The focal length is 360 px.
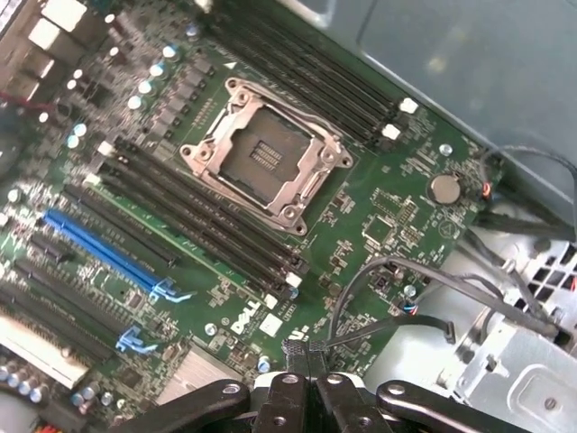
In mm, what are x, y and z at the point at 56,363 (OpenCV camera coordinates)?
(-155, 96, 234)

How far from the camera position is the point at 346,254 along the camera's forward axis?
247mm

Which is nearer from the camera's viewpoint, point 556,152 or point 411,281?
point 556,152

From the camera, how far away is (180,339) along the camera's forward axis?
24.8 centimetres

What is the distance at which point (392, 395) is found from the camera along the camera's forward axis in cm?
9.0

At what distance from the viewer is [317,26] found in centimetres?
24.1

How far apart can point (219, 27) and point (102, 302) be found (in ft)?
0.680

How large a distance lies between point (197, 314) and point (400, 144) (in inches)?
7.26

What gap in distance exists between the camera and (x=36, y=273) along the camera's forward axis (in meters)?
0.236

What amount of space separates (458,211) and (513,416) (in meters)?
0.128

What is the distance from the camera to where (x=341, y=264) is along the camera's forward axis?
0.248m

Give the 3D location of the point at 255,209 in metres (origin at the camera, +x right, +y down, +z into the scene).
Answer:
(-0.022, -0.007, 0.243)

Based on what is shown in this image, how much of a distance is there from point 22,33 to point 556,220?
0.384 m

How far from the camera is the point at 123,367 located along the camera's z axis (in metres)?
0.249

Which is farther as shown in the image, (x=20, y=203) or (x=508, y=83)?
(x=20, y=203)

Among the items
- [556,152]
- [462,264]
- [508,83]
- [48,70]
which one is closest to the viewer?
[508,83]

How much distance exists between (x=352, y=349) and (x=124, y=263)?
16.6 cm

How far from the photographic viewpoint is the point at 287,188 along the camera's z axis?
240 millimetres

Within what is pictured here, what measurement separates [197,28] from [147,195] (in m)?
0.118

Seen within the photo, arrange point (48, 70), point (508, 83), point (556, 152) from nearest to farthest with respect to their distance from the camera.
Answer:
point (508, 83)
point (556, 152)
point (48, 70)

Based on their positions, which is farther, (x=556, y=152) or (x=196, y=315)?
(x=196, y=315)

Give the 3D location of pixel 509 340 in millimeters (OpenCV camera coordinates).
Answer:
(105, 57, 166)

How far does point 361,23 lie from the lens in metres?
0.211
